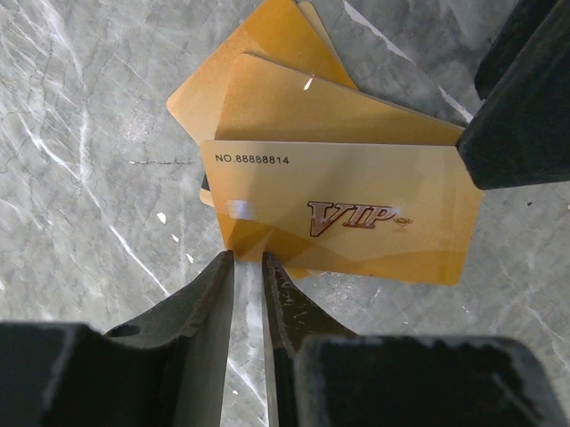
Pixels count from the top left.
Q: Is pixel x=150, y=281 at a shallower depth than pixel x=333, y=328? Return a boolean.
A: false
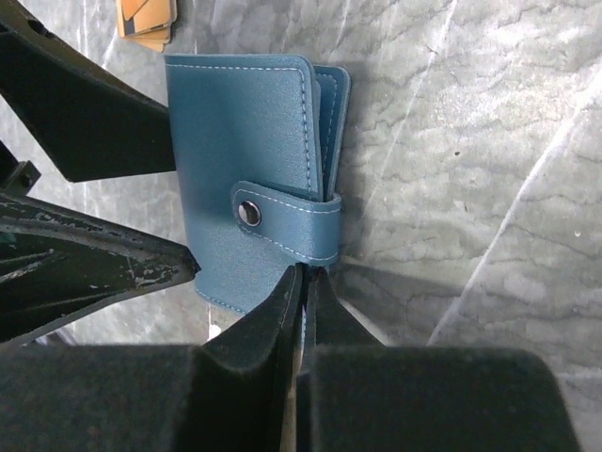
Q: Is pixel x=598, y=342 at a shallower depth than pixel x=195, y=205? Return a boolean.
A: true
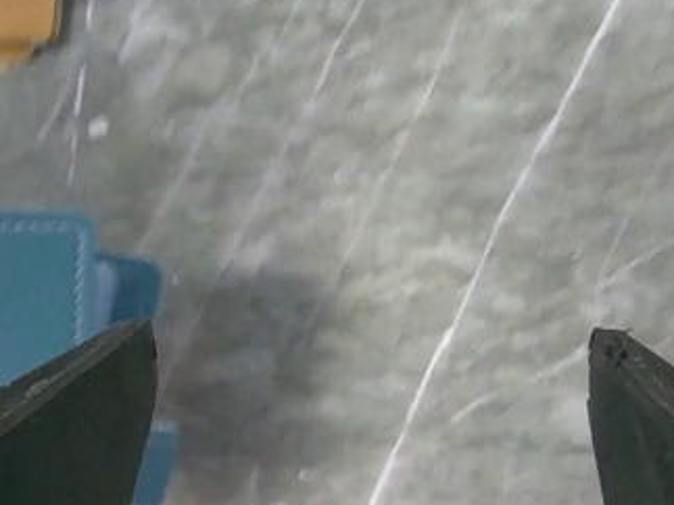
Q: Is pixel x=493, y=249 at a shallower depth than pixel x=128, y=334? Return a boolean.
A: false
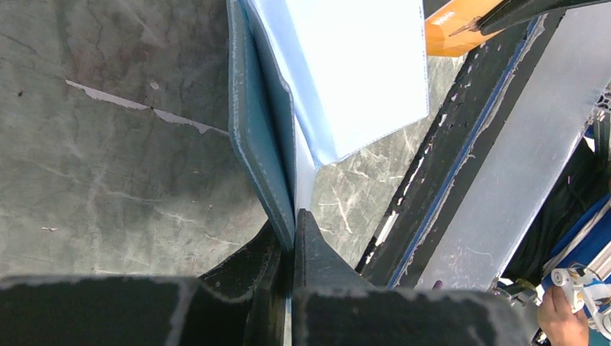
Q: Is pixel x=324, y=213 at a shallower depth than pixel x=44, y=30? Return a boolean.
A: false
